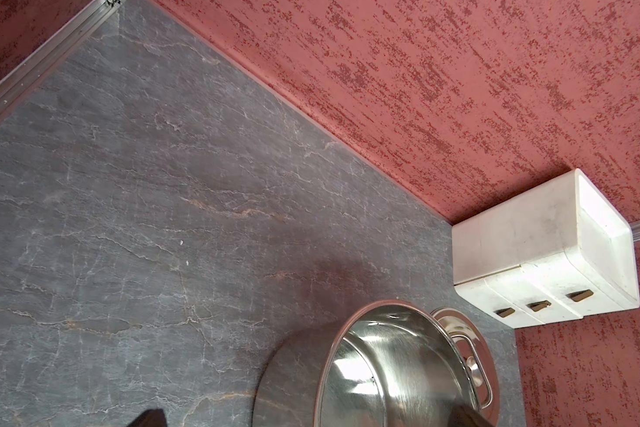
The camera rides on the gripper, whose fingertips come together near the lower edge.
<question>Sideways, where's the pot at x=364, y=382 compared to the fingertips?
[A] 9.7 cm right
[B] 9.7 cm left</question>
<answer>A</answer>
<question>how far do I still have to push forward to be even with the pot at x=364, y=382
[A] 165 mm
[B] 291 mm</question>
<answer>B</answer>
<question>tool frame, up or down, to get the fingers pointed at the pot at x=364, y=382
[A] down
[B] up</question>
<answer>A</answer>
